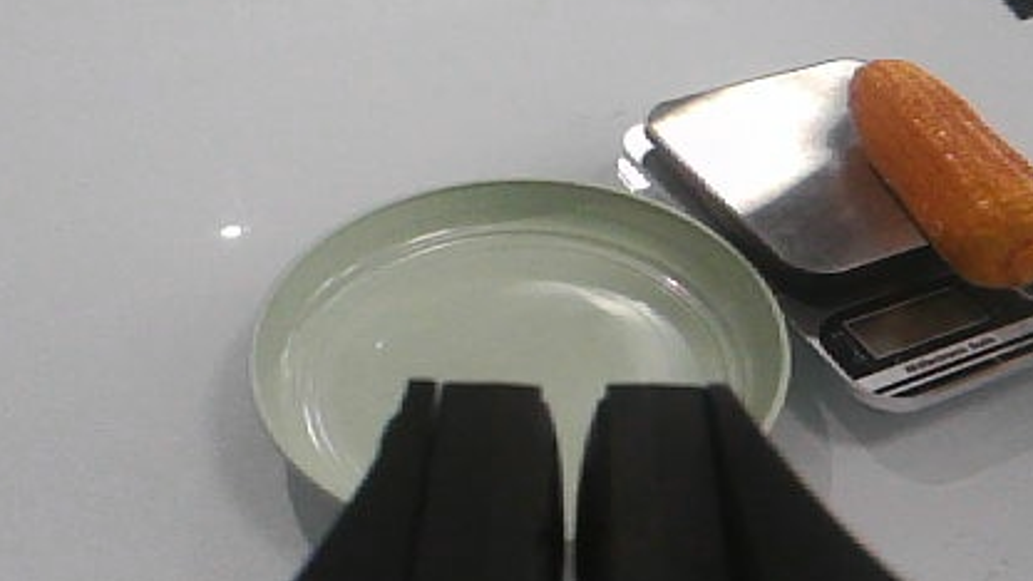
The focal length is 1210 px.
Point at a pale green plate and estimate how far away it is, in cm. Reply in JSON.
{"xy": [567, 289], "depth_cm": 50.5}
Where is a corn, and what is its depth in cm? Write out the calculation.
Location: (987, 212)
Edge pixels: (908, 212), (995, 134)
Apparent size = sqrt((995 - 908)^2 + (212 - 134)^2) = 117 px
Physical size ≈ 4.5 cm
Depth = focal length * physical size / apparent size = 1210 * 4.5 / 117 = 46.5 cm
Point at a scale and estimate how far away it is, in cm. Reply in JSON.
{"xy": [756, 157], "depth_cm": 53.6}
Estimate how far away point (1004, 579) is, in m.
0.402
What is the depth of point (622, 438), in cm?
10.4
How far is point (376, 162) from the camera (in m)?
0.596
